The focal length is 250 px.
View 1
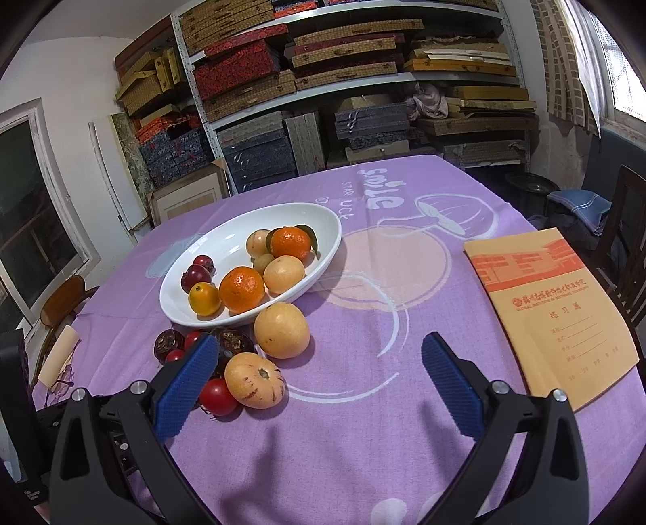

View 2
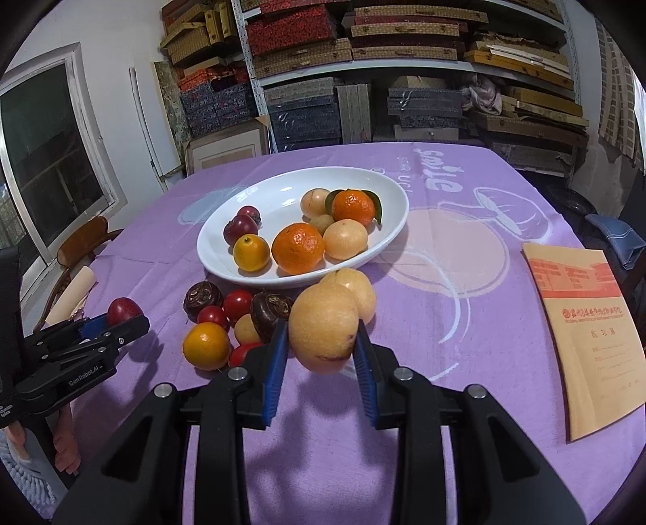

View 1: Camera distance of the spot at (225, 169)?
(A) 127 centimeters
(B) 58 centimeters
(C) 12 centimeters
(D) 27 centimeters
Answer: A
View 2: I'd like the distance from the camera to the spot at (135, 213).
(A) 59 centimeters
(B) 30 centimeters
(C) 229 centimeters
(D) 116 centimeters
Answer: D
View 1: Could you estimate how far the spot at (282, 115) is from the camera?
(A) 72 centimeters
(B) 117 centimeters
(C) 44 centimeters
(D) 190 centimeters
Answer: B
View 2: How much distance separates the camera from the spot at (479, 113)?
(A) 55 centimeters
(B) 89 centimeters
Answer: B
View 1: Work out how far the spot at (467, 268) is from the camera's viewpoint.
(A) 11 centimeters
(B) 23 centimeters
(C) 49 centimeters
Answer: B
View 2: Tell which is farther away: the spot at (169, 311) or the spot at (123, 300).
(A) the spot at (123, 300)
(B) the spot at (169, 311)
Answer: B
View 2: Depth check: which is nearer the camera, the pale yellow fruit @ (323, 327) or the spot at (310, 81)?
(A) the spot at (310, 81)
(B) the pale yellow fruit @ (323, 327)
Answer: B
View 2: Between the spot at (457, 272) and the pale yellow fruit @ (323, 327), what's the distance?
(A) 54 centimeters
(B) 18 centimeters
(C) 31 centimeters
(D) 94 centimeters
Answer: B
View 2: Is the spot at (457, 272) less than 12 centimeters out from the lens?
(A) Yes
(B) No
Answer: B
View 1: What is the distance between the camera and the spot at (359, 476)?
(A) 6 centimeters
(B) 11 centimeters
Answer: B
